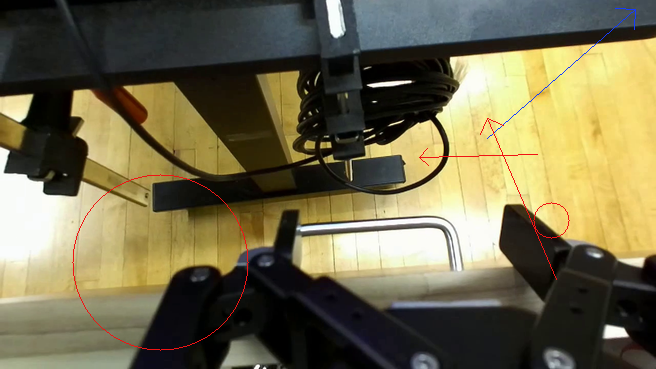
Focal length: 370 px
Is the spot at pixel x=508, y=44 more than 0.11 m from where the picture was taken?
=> yes
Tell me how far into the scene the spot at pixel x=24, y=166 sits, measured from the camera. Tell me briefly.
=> Roughly 0.233 m from the viewpoint.
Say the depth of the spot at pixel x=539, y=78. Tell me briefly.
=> 1.066 m.
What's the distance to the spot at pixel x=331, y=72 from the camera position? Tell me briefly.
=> It's about 0.162 m away.
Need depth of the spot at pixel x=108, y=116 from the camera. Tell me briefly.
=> Maybe 1.023 m.
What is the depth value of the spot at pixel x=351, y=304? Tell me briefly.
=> I'd say 0.086 m.
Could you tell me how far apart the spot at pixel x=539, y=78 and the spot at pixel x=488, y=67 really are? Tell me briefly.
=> Roughly 0.147 m.
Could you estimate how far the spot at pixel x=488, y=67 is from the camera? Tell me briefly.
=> Around 1.072 m.
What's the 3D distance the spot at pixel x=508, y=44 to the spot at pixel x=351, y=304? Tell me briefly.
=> Just about 0.182 m.
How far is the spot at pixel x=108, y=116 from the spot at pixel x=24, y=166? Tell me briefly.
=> roughly 0.909 m
